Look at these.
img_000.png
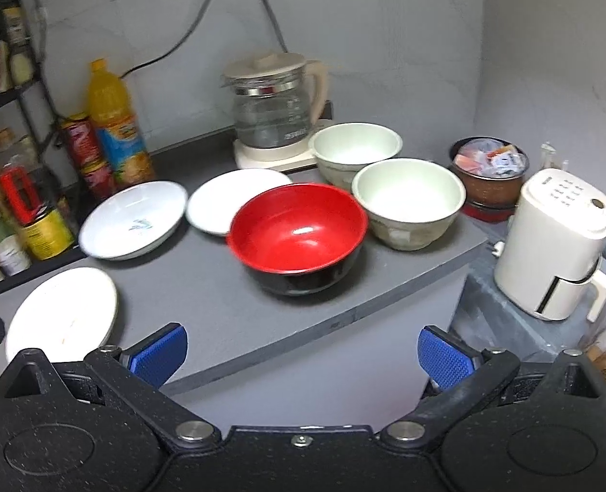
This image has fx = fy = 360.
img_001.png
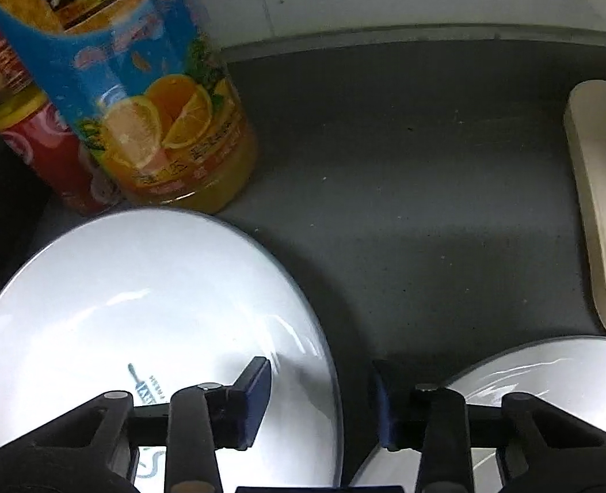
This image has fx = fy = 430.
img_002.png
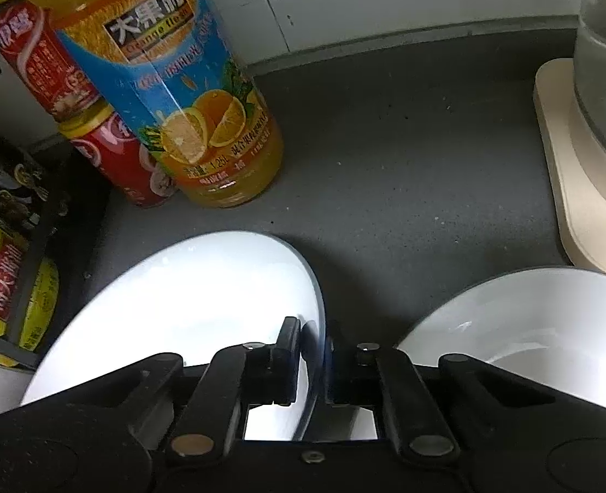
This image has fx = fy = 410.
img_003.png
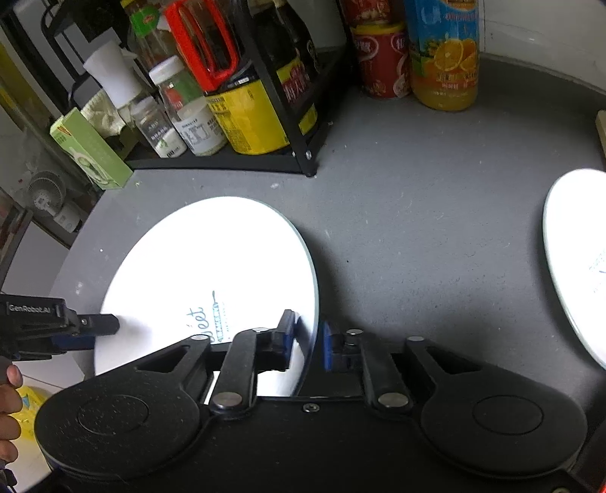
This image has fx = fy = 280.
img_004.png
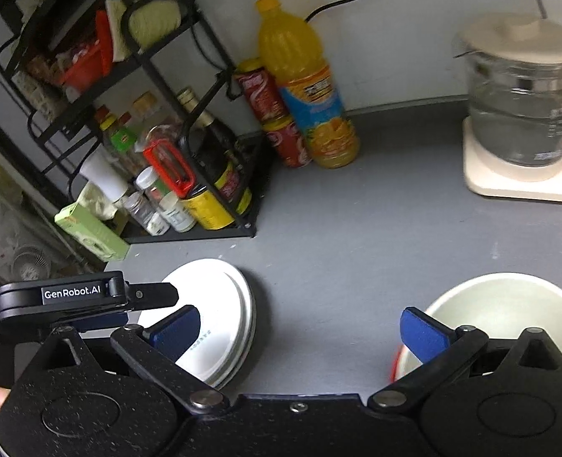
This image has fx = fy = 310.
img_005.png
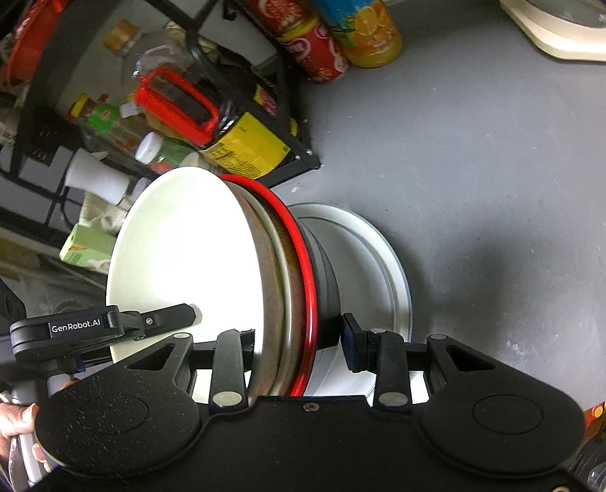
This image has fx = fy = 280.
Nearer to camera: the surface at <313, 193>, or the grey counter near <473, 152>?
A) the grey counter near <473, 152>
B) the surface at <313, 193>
A
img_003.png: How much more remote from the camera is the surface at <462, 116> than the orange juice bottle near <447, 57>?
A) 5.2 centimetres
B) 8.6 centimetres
A
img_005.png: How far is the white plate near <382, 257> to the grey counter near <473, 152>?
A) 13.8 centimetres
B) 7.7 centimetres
A
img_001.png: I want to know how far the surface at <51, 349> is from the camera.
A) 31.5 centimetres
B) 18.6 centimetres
B
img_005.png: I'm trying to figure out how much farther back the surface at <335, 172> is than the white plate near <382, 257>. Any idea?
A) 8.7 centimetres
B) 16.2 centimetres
A
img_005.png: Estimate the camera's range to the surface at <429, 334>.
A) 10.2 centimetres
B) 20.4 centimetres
B
